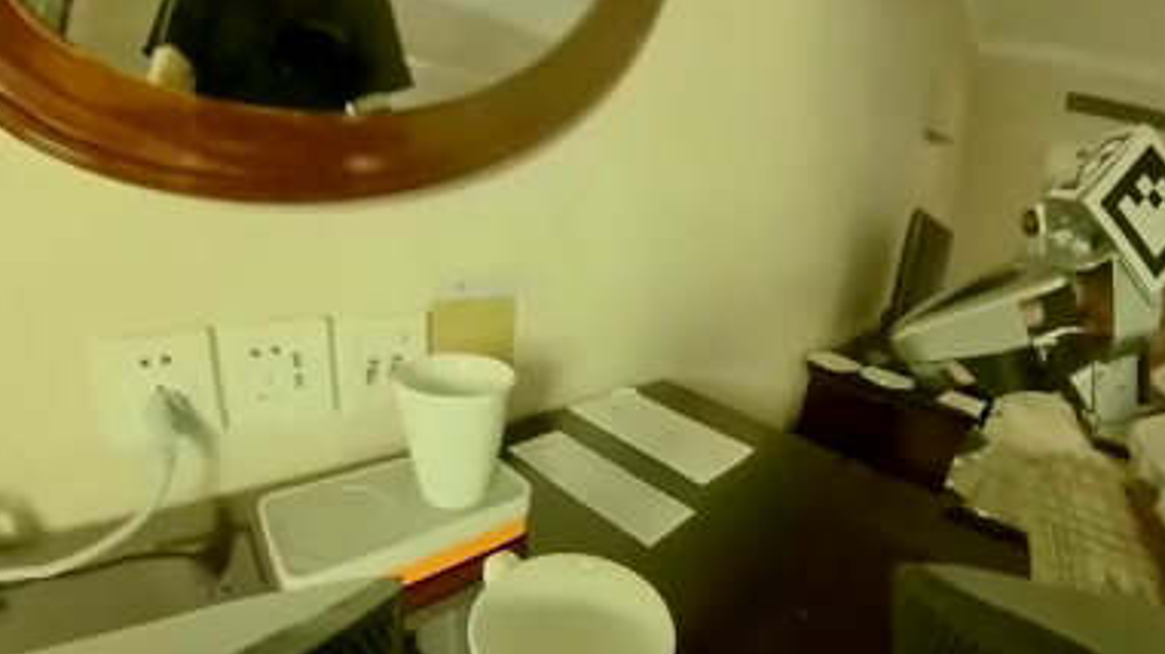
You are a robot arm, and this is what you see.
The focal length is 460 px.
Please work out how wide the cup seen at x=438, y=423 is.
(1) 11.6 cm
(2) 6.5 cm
(2) 6.5 cm

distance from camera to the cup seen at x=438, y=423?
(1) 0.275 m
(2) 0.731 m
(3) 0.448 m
(1) 0.275 m

